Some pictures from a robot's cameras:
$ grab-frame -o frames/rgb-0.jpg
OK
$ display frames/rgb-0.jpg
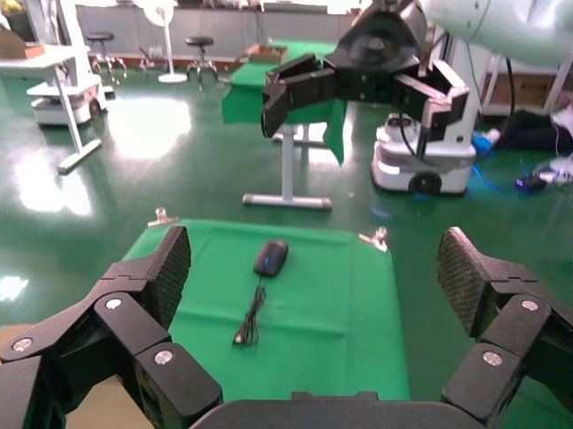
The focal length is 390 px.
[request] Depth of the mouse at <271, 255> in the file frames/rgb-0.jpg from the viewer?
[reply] 0.83 meters
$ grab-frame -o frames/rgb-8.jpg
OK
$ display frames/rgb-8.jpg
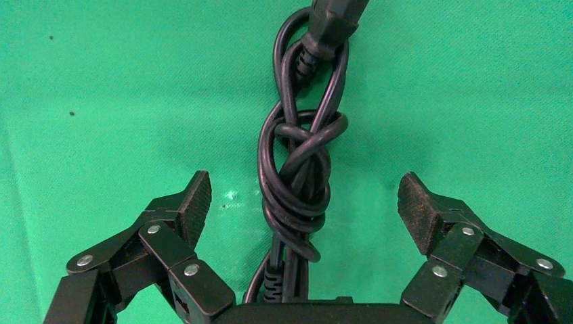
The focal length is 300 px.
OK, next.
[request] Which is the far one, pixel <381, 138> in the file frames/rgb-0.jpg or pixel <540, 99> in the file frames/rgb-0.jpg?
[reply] Pixel <540, 99> in the file frames/rgb-0.jpg
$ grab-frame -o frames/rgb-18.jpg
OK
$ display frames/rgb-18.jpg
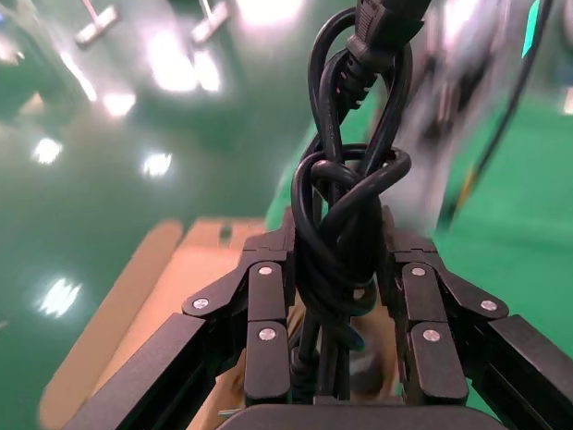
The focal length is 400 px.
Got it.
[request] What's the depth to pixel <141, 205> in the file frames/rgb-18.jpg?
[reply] 0.71 meters
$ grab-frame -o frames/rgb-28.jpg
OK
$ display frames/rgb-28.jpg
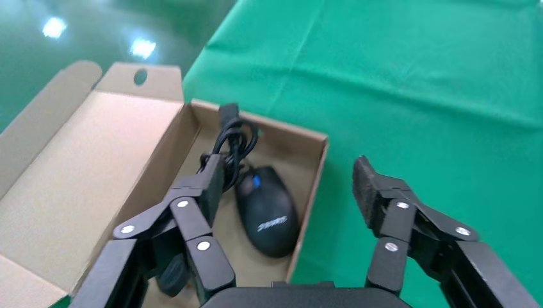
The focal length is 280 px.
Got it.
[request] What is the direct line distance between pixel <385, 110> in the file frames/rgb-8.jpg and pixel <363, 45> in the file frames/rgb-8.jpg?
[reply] 0.04 meters
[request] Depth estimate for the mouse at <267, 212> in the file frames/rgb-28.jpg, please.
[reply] 0.29 meters
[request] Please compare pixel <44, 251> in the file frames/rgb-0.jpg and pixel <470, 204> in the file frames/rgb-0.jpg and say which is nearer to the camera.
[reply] Pixel <44, 251> in the file frames/rgb-0.jpg
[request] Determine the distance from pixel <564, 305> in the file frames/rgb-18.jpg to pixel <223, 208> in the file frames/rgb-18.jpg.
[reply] 0.50 meters
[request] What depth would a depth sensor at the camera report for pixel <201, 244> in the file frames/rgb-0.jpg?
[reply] 0.90 meters
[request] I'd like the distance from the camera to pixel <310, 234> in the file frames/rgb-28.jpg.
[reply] 0.31 meters
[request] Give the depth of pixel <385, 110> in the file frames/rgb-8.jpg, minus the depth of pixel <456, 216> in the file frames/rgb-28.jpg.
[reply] -0.14 meters
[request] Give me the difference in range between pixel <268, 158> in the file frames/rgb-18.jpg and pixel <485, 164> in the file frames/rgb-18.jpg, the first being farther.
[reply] 0.10 meters
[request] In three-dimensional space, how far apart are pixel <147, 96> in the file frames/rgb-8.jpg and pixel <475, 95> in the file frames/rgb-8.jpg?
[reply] 0.19 meters
